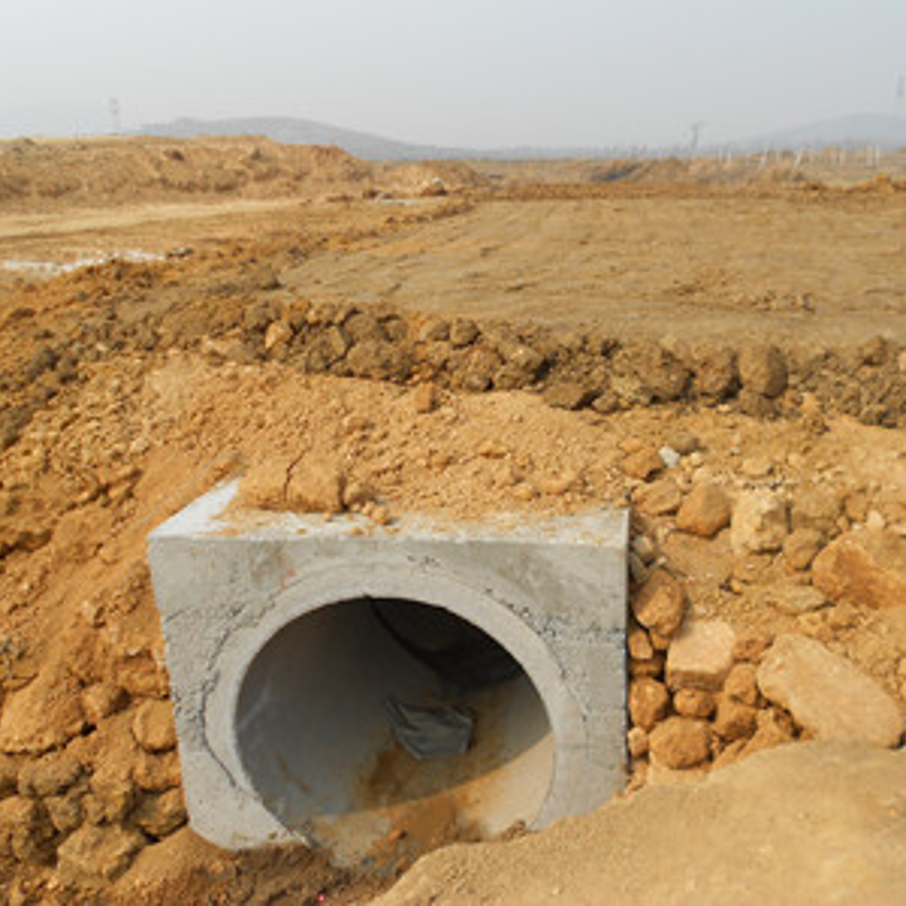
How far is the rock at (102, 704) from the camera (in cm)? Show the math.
Opposite edges: (87, 722), (127, 695)
Physical size ≈ 17.9 cm
Size in the image = √((127 - 87)² + (722 - 695)²) = 48 px
Focal length ≈ 910 px
Depth = focal length × physical size / size in the image = 910 × 17.9 / 48 = 339.4 cm
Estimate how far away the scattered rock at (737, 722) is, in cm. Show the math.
Opposite edges: (712, 723), (756, 723)
Physical size ≈ 16.3 cm
Size in the image = 756 - 712 = 44 px
Depth = focal length × physical size / size in the image = 910 × 16.3 / 44 = 337.1 cm
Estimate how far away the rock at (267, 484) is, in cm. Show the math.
Opposite edges: (238, 484), (286, 484)
Physical size ≈ 18.3 cm
Size in the image = 286 - 238 = 48 px
Depth = focal length × physical size / size in the image = 910 × 18.3 / 48 = 346.9 cm
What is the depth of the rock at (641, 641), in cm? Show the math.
Opposite edges: (635, 625), (635, 660)
Physical size ≈ 13.1 cm
Size in the image = 660 - 625 = 35 px
Depth = focal length × physical size / size in the image = 910 × 13.1 / 35 = 340.6 cm
